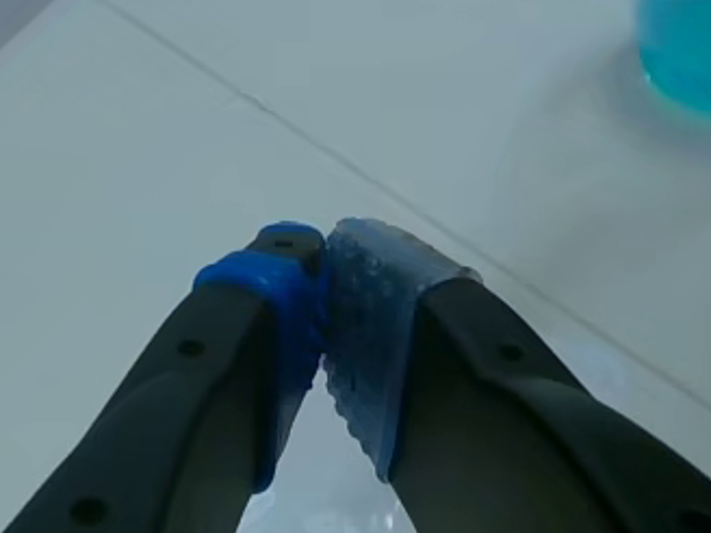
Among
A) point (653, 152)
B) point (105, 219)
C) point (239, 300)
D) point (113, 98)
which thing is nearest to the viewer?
point (239, 300)

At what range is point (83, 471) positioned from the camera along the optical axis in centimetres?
7.1

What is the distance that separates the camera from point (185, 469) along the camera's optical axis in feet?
0.245

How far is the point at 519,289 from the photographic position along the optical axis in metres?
0.340

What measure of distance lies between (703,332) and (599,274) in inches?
1.62

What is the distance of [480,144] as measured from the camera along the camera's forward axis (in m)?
0.378

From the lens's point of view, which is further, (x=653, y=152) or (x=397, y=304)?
(x=653, y=152)

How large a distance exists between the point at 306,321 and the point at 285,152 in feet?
0.970

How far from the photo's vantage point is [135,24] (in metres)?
0.486

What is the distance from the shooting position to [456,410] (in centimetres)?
9.7

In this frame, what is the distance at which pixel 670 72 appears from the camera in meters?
0.346

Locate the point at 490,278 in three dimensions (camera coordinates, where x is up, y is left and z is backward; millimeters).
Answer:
(-4, -52, -346)

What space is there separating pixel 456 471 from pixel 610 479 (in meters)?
0.026

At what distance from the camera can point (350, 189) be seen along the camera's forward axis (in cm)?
38.6

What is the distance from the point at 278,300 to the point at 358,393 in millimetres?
21

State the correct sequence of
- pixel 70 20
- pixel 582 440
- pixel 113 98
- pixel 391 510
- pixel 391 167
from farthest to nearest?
pixel 70 20 → pixel 113 98 → pixel 391 167 → pixel 391 510 → pixel 582 440

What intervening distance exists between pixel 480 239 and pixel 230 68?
174mm

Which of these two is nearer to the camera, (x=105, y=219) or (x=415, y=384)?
(x=415, y=384)

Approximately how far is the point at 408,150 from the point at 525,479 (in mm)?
312

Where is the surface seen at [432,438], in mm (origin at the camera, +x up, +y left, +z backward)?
(-20, -9, -104)

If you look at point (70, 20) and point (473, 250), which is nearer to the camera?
point (473, 250)

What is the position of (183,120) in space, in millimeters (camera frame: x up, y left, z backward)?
(77, 90, -437)

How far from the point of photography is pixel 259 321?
100 mm
